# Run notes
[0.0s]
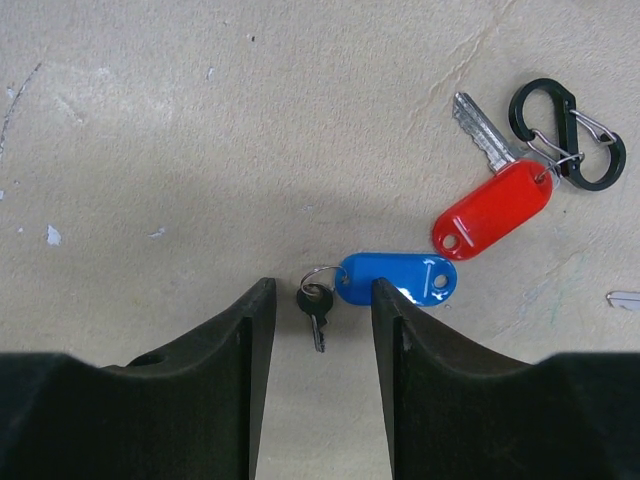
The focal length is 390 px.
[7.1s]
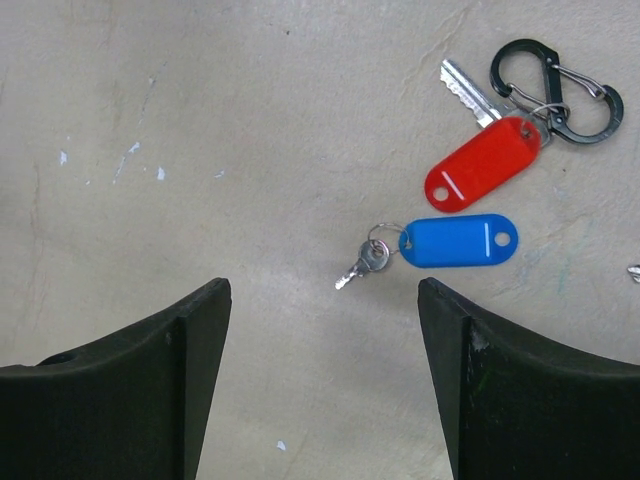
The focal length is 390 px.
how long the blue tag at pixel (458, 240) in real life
~5.0 centimetres

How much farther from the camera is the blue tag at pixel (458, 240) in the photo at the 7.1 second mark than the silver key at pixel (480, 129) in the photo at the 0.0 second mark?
2.8 centimetres

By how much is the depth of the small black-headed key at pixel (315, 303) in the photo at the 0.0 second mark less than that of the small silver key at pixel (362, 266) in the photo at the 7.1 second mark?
3.0 centimetres

